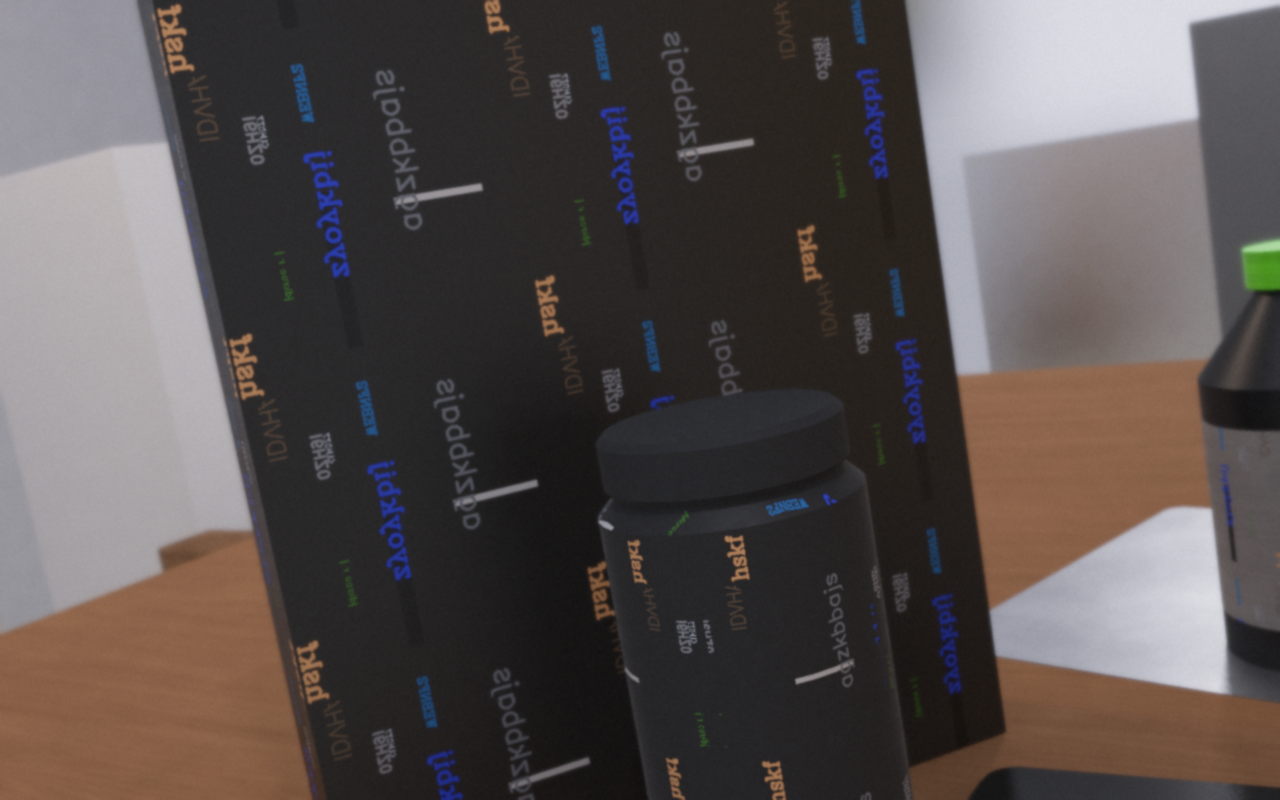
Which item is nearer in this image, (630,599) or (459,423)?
(630,599)

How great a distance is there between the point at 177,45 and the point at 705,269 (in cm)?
15.6

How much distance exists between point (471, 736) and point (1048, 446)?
0.55m

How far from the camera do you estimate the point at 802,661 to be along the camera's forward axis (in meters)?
0.31

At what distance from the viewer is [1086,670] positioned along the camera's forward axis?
497 millimetres

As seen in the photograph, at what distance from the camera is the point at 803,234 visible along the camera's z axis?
41.5cm

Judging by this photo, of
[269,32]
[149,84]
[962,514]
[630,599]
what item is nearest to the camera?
[630,599]

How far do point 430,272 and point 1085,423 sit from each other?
627 millimetres

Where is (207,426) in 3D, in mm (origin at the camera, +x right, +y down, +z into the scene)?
(-814, 50, 2584)

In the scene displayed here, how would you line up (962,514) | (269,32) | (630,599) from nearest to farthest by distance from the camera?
1. (630,599)
2. (269,32)
3. (962,514)

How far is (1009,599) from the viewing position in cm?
58.7

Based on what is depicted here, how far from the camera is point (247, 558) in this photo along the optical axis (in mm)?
924

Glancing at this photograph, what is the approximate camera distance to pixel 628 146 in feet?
1.29

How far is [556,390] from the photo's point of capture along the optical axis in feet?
1.28

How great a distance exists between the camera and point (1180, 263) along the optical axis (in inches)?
122.45

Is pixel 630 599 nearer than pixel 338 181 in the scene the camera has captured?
Yes

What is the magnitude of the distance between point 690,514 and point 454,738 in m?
0.12

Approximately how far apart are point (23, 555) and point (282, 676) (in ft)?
10.57

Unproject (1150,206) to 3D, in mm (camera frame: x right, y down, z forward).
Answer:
(1161, -440, 3120)

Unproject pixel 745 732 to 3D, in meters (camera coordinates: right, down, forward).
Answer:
(0.024, 0.074, 0.307)

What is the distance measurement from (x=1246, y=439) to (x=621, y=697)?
0.23 meters

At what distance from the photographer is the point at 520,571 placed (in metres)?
0.39

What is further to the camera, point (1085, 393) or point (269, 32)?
point (1085, 393)
